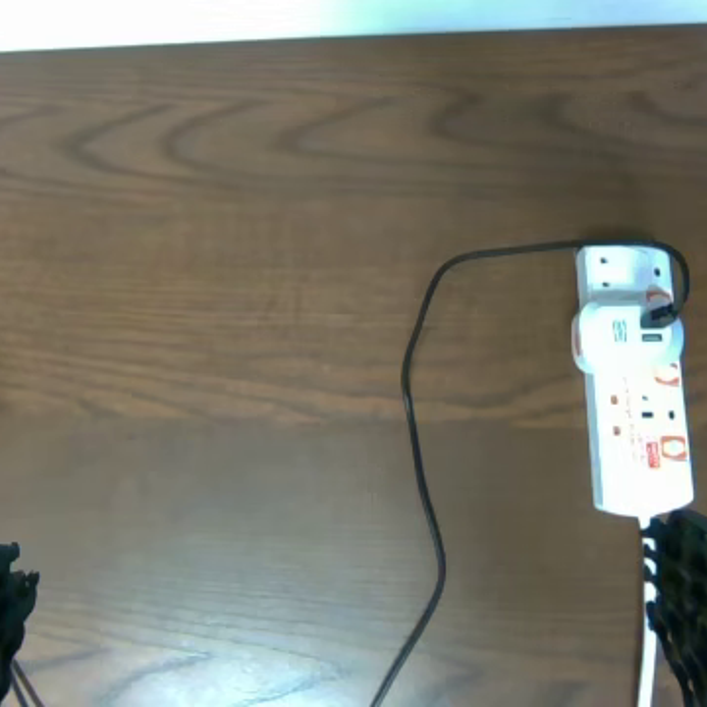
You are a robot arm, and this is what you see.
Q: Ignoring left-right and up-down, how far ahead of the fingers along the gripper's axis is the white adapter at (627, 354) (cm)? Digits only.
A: 32.8
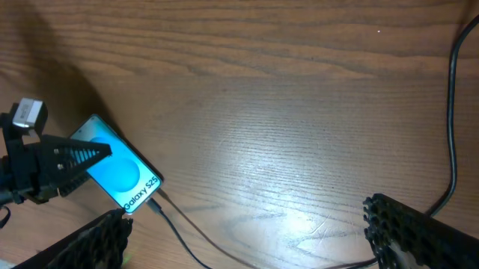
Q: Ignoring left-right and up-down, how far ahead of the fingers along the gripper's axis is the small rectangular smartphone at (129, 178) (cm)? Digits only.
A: 22.1
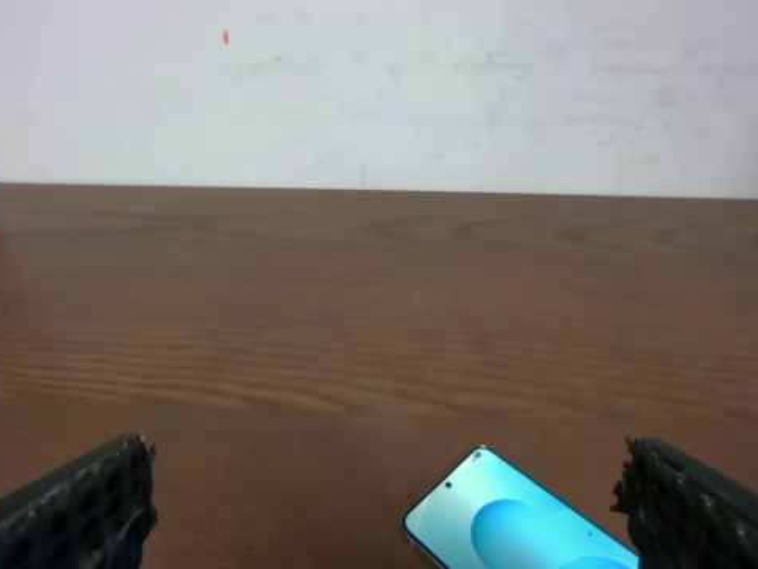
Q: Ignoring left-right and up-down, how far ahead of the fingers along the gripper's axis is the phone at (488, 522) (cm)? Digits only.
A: 10.3
